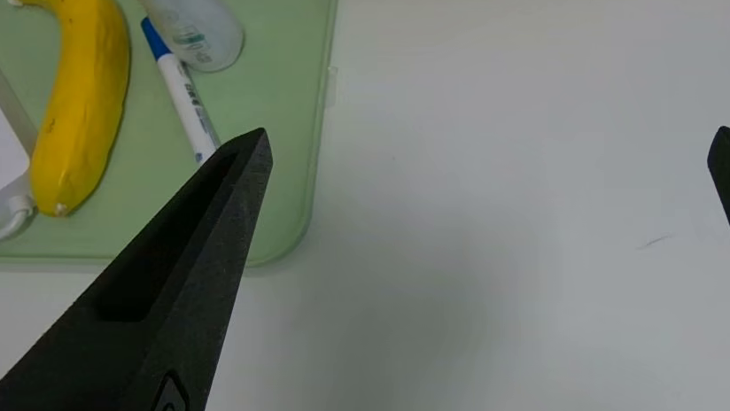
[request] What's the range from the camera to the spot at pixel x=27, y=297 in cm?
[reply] Around 37.9 cm.
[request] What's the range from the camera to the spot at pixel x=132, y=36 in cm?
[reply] Around 42.8 cm.
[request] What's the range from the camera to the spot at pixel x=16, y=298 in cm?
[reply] Around 38.0 cm.
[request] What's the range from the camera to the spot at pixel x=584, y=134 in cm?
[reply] Around 33.5 cm.
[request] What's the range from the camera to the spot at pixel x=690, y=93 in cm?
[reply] Around 32.9 cm.
